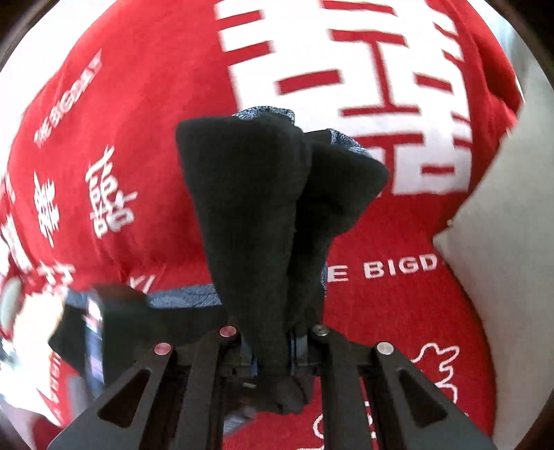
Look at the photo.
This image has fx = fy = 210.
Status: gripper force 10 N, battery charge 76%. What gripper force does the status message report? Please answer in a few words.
10 N
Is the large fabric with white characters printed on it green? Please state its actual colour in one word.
Red
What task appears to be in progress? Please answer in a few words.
Handling dark fabric, possibly folding it
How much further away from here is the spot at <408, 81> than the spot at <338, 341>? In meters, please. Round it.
0.09
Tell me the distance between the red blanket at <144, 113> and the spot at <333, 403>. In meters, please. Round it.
0.33
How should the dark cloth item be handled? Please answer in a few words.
Grip firmly, avoiding snags or stretching
